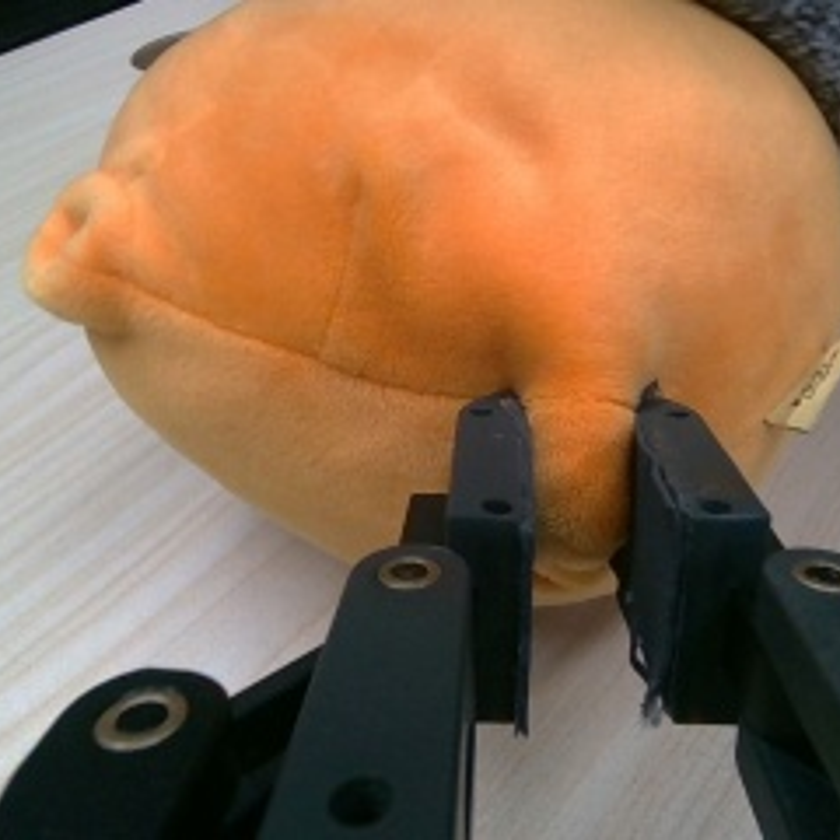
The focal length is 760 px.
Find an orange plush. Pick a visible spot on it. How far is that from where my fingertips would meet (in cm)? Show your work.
Where the fingertips would meet: pixel (576, 463), depth ≈ 11.2 cm
Orange plush: pixel (432, 201), depth ≈ 10.4 cm
Ahead = object depth - fingertip depth = 10.4 - 11.2 = -0.8 cm
Right of the fingertips ≈ -2.1 cm
Down from the fingertips ≈ -3.7 cm
Distance = √(ahead² + right² + down²) = √((-0.8)² + (-2.1)² + (-3.7)²) = 4.3 cm
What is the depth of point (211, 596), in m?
0.161
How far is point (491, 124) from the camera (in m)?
0.108
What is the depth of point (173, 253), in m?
0.092
